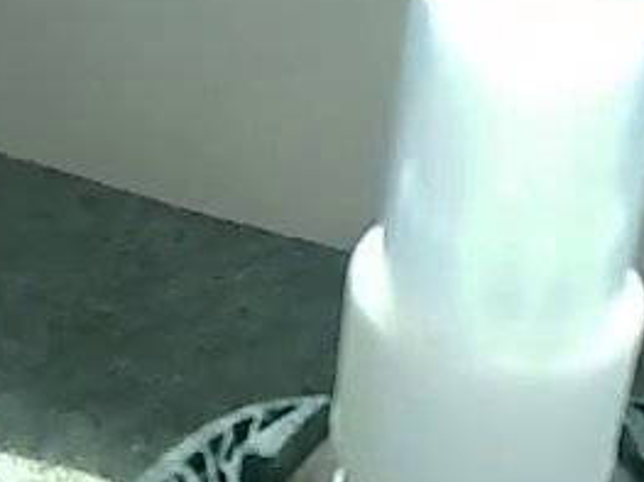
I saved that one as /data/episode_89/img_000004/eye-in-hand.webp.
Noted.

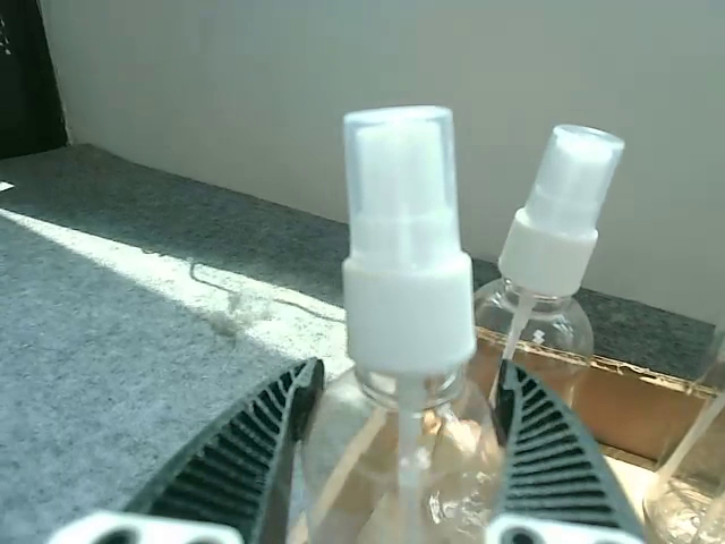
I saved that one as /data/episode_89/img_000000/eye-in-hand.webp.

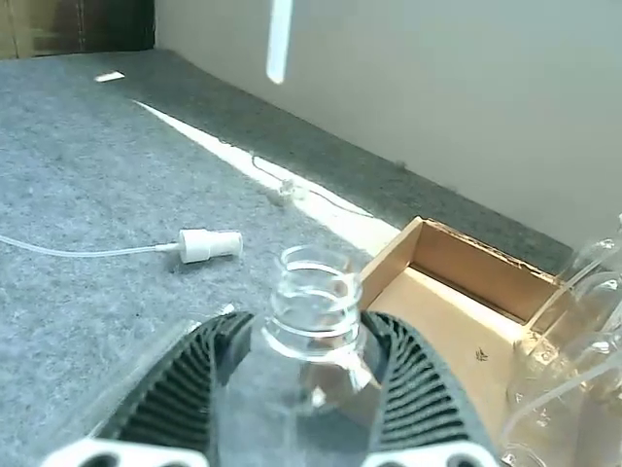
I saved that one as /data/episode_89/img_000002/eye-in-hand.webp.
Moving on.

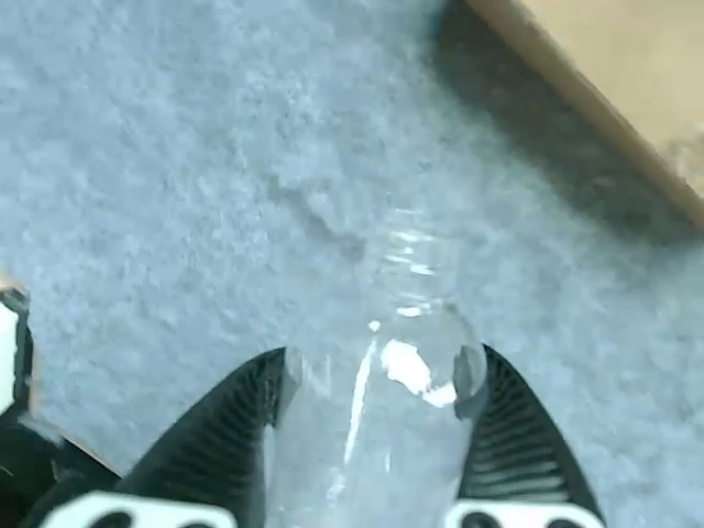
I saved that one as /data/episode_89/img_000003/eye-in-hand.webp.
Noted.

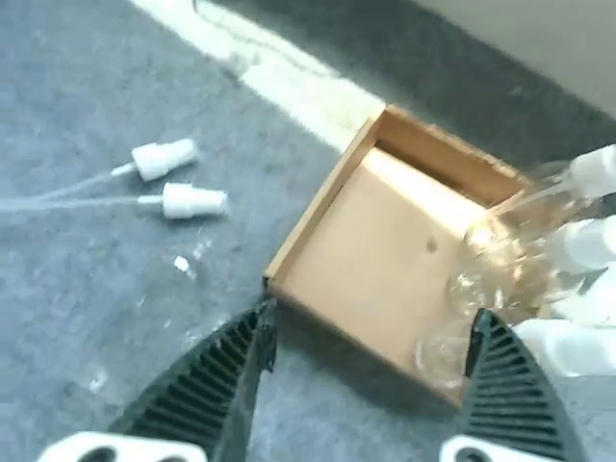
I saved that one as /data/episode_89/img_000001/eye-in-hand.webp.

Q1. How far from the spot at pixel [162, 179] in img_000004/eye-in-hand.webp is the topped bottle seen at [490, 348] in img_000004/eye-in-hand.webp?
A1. roughly 0.357 m

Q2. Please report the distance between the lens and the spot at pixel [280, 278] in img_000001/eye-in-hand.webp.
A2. It's about 0.271 m away.

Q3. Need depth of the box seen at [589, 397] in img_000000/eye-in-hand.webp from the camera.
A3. 0.221 m.

